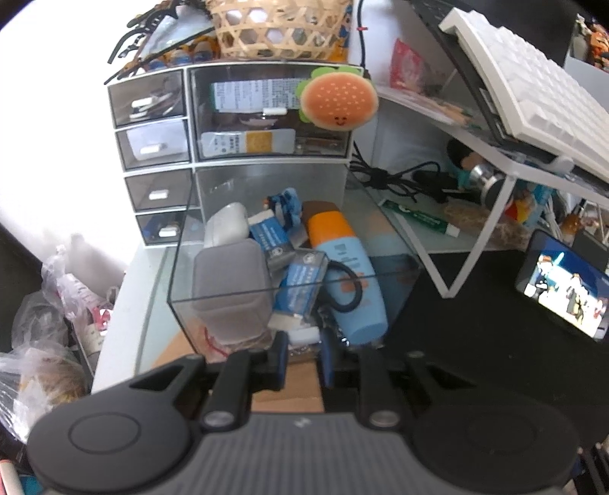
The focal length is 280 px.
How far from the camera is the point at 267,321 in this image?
0.516ft

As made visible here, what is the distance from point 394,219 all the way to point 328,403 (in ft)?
0.83

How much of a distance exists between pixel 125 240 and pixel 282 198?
0.38m

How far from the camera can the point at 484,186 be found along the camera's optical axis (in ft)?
0.56

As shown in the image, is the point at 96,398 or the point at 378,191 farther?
the point at 378,191

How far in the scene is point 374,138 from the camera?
0.39m

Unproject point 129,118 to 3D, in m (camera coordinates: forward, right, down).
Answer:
(0.187, -0.152, -0.133)

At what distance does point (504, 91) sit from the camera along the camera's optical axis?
124 mm

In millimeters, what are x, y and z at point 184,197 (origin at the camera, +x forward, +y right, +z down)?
(254, -116, -71)

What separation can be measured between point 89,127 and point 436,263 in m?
0.52

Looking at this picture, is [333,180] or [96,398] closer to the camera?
[96,398]

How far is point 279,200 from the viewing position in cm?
24.3

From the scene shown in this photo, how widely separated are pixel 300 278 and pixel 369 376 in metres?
0.12

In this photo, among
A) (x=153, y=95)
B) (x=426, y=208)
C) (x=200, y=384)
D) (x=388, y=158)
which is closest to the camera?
(x=200, y=384)

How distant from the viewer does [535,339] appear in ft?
0.71

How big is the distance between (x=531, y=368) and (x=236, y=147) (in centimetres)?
35.0

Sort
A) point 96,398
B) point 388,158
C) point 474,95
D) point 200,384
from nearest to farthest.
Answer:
point 96,398, point 200,384, point 474,95, point 388,158

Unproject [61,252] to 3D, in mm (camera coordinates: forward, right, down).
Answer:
(369, -435, -30)

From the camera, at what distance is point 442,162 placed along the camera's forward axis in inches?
16.69

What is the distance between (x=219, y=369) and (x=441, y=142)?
474 millimetres

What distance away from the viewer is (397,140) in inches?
15.56

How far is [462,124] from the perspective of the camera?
7.33 inches

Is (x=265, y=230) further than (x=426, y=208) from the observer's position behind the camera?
No
